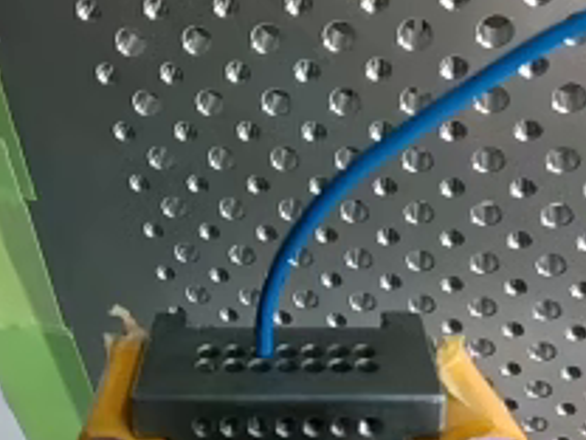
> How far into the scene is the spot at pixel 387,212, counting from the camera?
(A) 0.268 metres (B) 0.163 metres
(A) 0.268 metres
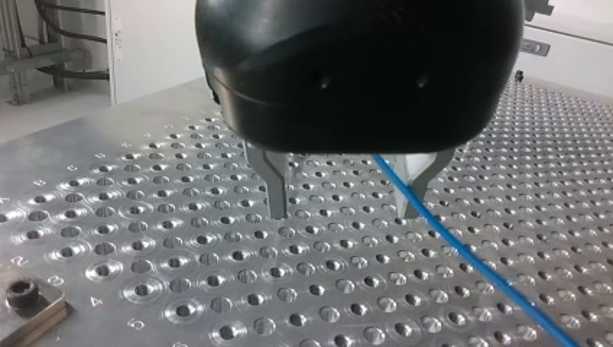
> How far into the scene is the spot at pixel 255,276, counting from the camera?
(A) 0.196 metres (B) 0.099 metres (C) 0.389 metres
(A) 0.196 metres
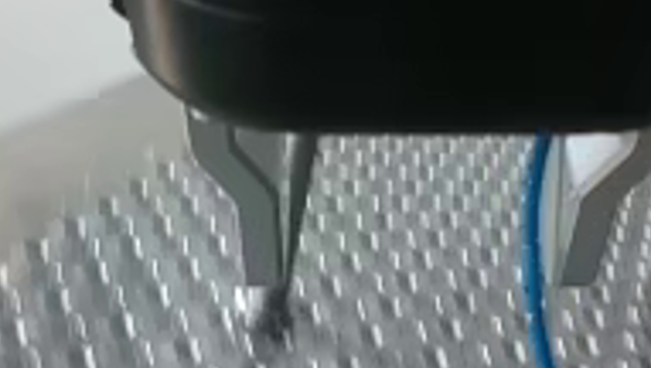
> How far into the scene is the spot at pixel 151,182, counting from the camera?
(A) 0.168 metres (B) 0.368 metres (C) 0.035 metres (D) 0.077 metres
(B) 0.368 metres
